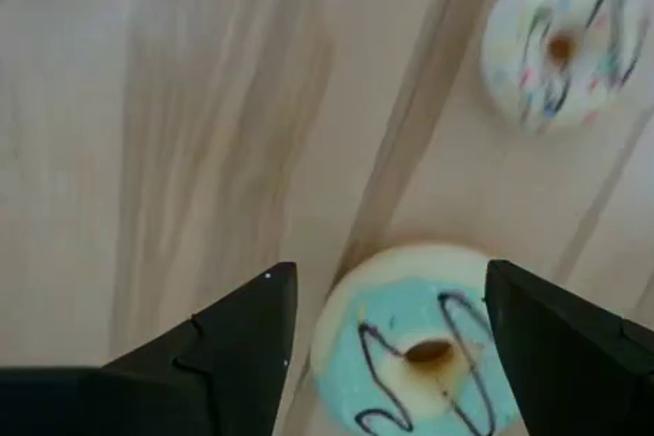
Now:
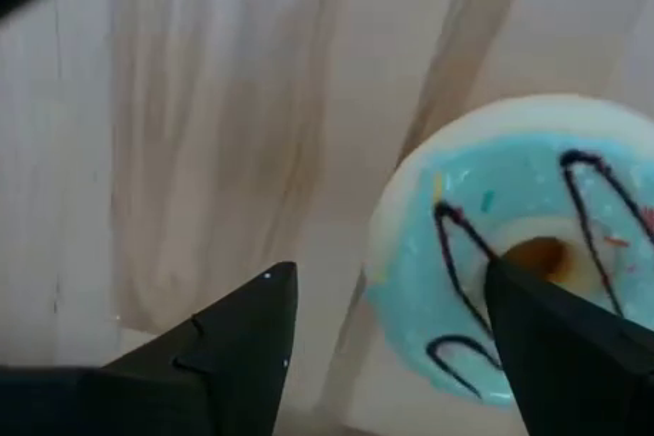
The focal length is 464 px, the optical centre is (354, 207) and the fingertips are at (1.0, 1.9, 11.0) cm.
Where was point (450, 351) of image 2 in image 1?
[372, 419]
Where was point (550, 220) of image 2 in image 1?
[434, 332]
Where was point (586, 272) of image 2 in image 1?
[460, 362]
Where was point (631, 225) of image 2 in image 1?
[484, 335]
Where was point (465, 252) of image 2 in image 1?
[379, 354]
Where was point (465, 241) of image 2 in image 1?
[379, 347]
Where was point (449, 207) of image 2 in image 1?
[368, 326]
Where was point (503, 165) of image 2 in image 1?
[401, 299]
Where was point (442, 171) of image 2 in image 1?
[363, 301]
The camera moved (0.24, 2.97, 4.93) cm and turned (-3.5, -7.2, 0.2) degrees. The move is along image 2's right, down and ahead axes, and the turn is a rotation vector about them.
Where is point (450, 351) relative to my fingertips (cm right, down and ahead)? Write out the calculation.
In image 1: (372, 419)
Lens distortion: small, but the parallax is too slight for a reliable depth
Depth ≈ 11.8 cm
Right of the camera = (x - centre x) · depth / focal length = (450 - 354) · 11.8 / 464 = 2.4 cm
Down from the camera = (y - centre y) · depth / focal length = (351 - 207) · 11.8 / 464 = 3.7 cm
Offset = (right, down, depth) - fingertips = (2.4, 3.7, 11.8) - (1.0, 1.9, 11.0) = (1.4, 1.8, 0.8) cm
Is that point where the fingertips would close? no
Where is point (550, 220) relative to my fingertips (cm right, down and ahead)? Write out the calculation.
In image 1: (434, 332)
Lens distortion: small
Corrected for the turn = (434, 332) rotated by (3.5, 7.2, -0.2) degrees = (494, 305)
Shift in y = 305 - 220 = 85 px
Pixels from centre = 305 - 207 = 98 px
Depth = (focal length · move down - pixels from centre · move ahead) / shift = (464 · 2.97 - 98 · 4.93) / 85 = (1378.08 - 483.14) / 85 = 894.94 / 85 = 10.5 cm
Right of the camera = (x - centre x) · depth / focal length = (550 - 354) · 10.5 / 464 = 4.4 cm
Down from the camera = (y - centre y) · depth / focal length = (220 - 207) · 10.5 / 464 = 0.3 cm
Offset = (right, down, depth) - fingertips = (4.4, 0.3, 10.5) - (1.0, 1.9, 11.0) = (3.4, -1.6, -0.5) cm
Is that point where the fingertips would close? maybe
